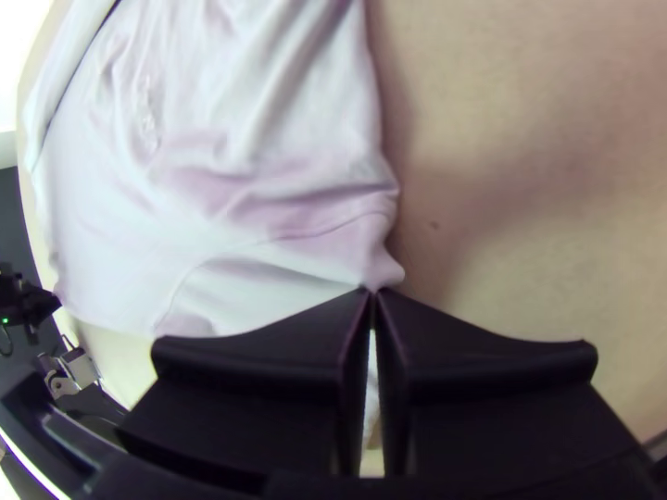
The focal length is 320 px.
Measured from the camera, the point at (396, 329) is 6 centimeters away.
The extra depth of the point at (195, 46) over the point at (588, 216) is 4 centimeters.
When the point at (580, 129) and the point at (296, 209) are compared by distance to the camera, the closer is the point at (580, 129).
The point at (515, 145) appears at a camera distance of 10 centimeters.
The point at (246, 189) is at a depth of 14 centimeters.
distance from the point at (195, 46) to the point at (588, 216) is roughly 21 centimeters
